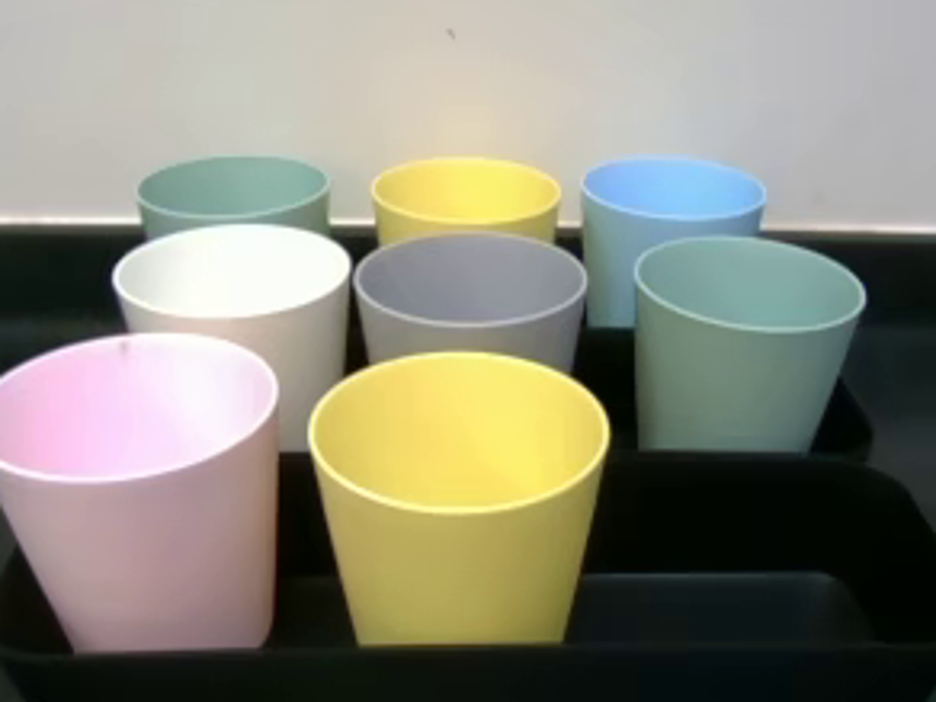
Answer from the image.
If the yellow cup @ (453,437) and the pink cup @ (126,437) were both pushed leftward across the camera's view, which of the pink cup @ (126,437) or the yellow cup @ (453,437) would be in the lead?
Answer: The pink cup.
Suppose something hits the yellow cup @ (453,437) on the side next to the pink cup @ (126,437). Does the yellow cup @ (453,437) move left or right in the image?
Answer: Right.
